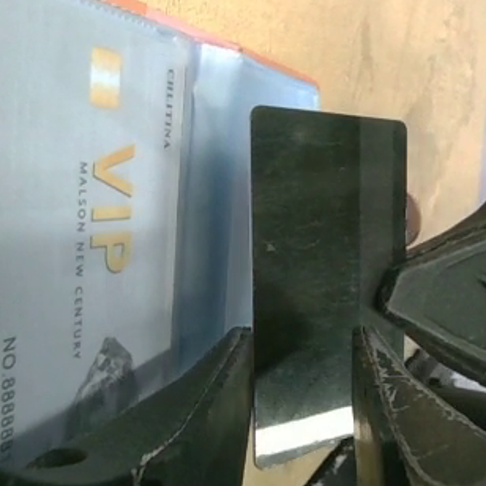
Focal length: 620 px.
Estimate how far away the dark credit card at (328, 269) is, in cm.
16.3
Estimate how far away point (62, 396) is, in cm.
11.7
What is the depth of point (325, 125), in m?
0.153
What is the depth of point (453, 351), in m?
0.181
